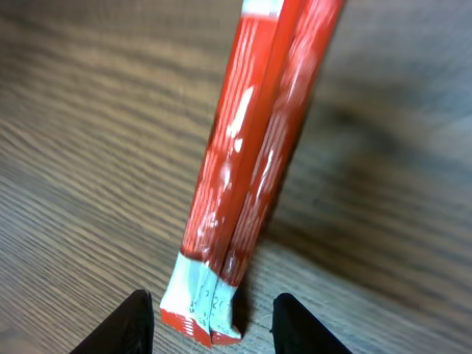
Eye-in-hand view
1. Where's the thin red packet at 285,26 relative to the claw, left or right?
Right
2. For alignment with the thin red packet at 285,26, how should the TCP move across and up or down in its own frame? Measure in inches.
0.8 in right; 2.9 in up
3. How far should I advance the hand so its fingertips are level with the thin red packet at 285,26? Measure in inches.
Approx. 1.5 in
